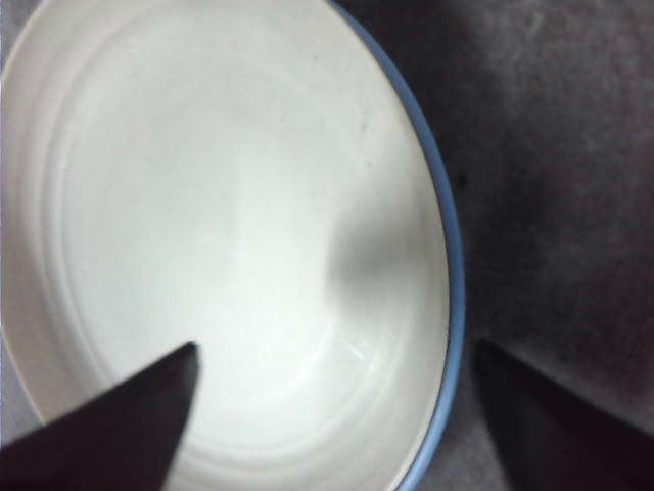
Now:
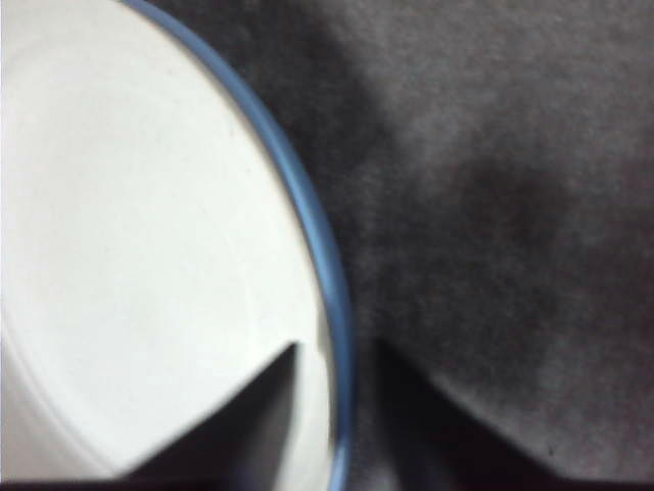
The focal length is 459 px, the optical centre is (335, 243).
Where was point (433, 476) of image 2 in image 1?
on the gripper
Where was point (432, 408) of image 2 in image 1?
on the gripper
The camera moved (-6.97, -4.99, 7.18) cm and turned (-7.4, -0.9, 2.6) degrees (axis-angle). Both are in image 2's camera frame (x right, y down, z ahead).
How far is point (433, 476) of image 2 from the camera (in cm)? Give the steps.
In image 1: it moves with the camera, so can't triangulate
Estimated depth ≈ 7.2 cm
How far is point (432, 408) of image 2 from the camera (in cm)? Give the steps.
In image 1: it moves with the camera, so can't triangulate
Estimated depth ≈ 8.5 cm
